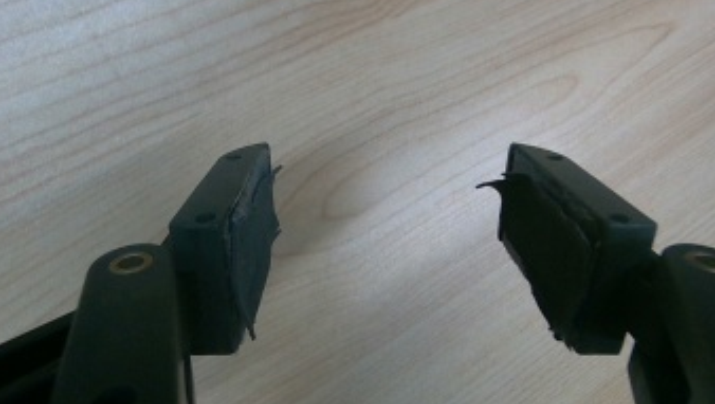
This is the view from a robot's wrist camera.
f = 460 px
[request] Tell me the distance from the camera to the spot at pixel (x=405, y=26). [millimetres]
[reply] Roughly 148 millimeters
[request] Need to know the nearer one: the spot at pixel (x=26, y=364) or the spot at pixel (x=333, y=62).
[reply] The spot at pixel (x=26, y=364)
[request] For this image, determine the depth of the spot at pixel (x=360, y=24). [millimetres]
[reply] Roughly 144 millimeters
[request] Work out how far the spot at pixel (x=223, y=290) is from the spot at pixel (x=333, y=62). [millimetres]
[reply] Roughly 88 millimeters
[request] Of the two, the spot at pixel (x=223, y=290) and the spot at pixel (x=625, y=195), which is closest to the camera?
[reply] The spot at pixel (x=223, y=290)
[request] How far into the scene is the spot at pixel (x=447, y=303), counting from the camera? [millimetres]
[reply] Roughly 155 millimeters
[request] Give the 3D distance separating the spot at pixel (x=26, y=364) and the spot at pixel (x=625, y=195). [millimetres]
[reply] Roughly 184 millimeters
[request] Find the distance between the spot at pixel (x=447, y=303) and the spot at pixel (x=360, y=24). [millimetres]
[reply] Roughly 96 millimeters
